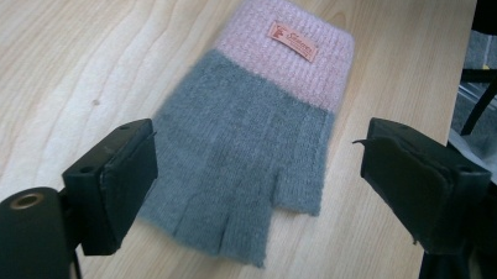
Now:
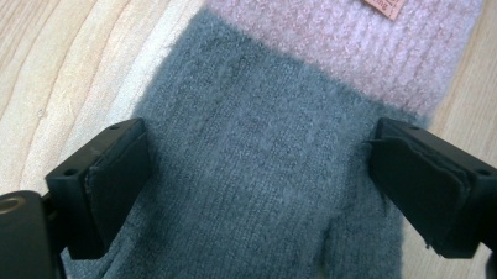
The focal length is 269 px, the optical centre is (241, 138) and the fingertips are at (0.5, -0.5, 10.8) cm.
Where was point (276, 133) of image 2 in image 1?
[251, 116]
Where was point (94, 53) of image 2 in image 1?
[133, 67]
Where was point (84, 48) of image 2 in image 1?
[127, 63]
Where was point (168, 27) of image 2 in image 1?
[184, 55]
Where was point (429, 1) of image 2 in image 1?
[327, 54]
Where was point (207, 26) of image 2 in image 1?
[215, 58]
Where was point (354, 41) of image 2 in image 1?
[291, 70]
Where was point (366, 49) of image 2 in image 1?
[298, 75]
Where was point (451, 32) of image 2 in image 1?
[338, 70]
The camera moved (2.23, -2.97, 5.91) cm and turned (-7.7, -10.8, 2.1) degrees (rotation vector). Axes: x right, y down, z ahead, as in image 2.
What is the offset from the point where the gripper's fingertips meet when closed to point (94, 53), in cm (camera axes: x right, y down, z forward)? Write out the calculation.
Match in image 1: (133, 67)
Lens distortion: small
Without the rotation = (133, 67) rotated by (7.7, 10.8, -2.1) degrees = (182, 35)
Disparity in x = 182 − 94 = 88 px
Pixels from centre = 182 − 241 = -59 px
Depth = (focal length × move right − pixels from centre × move ahead) / disparity = (269 × 2.23 − (-59) × 5.91) / 88 = (599.87 − (-348.69)) / 88 = 948.56 / 88 = 10.8 cm
Right of the camera = (x − centre x) × depth / focal length = (94 − 241) × 10.8 / 269 = -5.9 cm
Down from the camera = (y − centre y) × depth / focal length = (53 − 138) × 10.8 / 269 = -3.4 cm
Offset = (right, down, depth) − fingertips = (-5.9, -3.4, 10.8) − (0.5, -0.5, 10.8) = (-6.4, -2.9, 0.0) cm
Between the fingers? no
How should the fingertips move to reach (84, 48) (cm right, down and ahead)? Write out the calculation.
Match in image 1: (127, 63)
Lens distortion: small
Without the rotation = (127, 63) rotated by (7.7, 10.8, -2.1) degrees = (176, 32)
Disparity in x = 176 − 84 = 92 px
Pixels from centre = 176 − 241 = -65 px
Depth = (focal length × move right − pixels from centre × move ahead) / disparity = (269 × 2.23 − (-65) × 5.91) / 92 = (599.87 − (-384.15)) / 92 = 984.02 / 92 = 10.7 cm
Right of the camera = (x − centre x) × depth / focal length = (84 − 241) × 10.7 / 269 = -6.2 cm
Down from the camera = (y − centre y) × depth / focal length = (48 − 138) × 10.7 / 269 = -3.6 cm
Offset = (right, down, depth) − fingertips = (-6.2, -3.6, 10.7) − (0.5, -0.5, 10.8) = (-6.7, -3.1, -0.1) cm
Between the fingers? no
